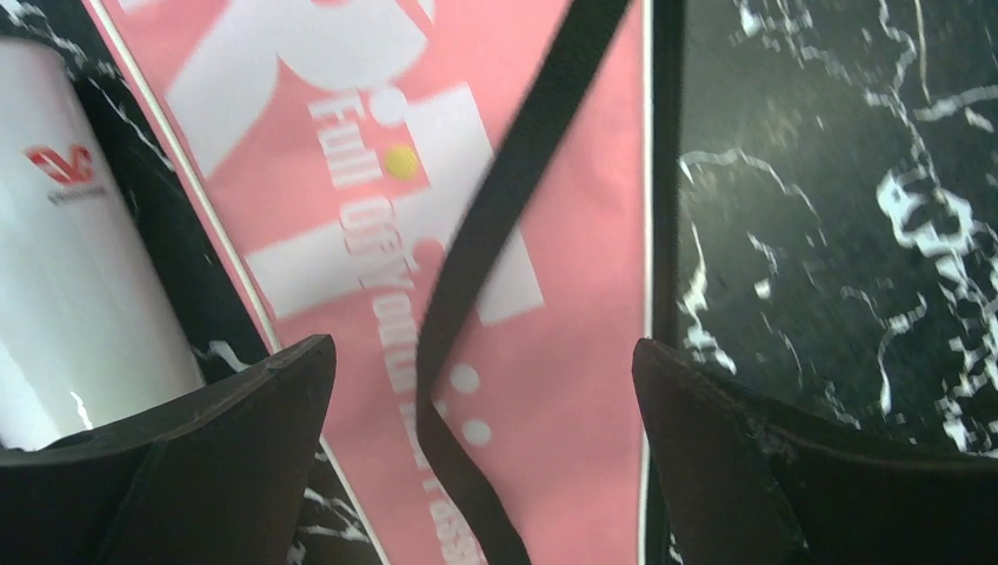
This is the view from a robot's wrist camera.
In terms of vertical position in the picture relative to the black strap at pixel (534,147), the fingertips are further down.
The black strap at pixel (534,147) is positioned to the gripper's right.
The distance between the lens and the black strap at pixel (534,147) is 0.175 metres.
